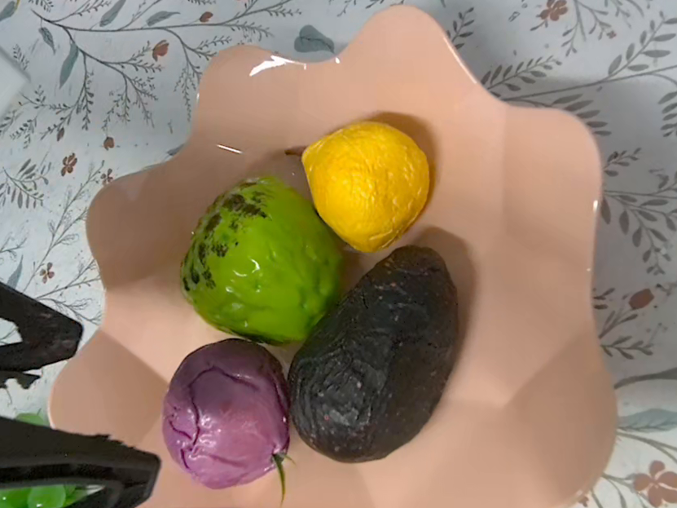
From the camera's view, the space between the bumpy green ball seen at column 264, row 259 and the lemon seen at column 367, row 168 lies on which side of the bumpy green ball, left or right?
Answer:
Right.
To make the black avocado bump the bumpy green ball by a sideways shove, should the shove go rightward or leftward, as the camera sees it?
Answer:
Leftward.
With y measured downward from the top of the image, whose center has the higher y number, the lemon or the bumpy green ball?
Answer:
The bumpy green ball.
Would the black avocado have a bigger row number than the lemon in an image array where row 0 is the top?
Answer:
Yes.
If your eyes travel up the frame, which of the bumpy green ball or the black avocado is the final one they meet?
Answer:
The bumpy green ball.
